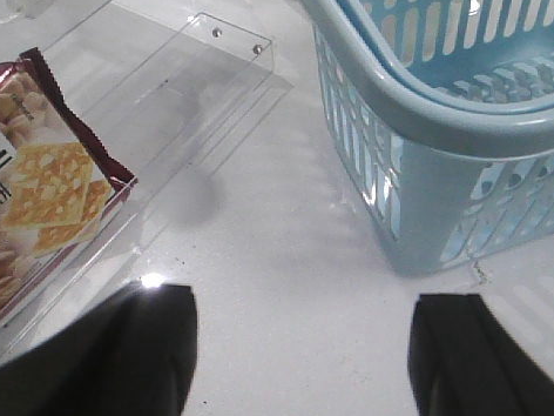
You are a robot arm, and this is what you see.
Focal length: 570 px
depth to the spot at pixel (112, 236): 42.4 cm.
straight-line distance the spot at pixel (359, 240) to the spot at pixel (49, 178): 20.9 cm.
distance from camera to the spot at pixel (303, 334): 37.3 cm.
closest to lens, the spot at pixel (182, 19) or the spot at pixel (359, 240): The spot at pixel (359, 240).
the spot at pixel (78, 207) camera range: 39.4 cm.
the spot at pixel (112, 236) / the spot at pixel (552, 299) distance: 30.6 cm.
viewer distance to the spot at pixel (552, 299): 37.3 cm.
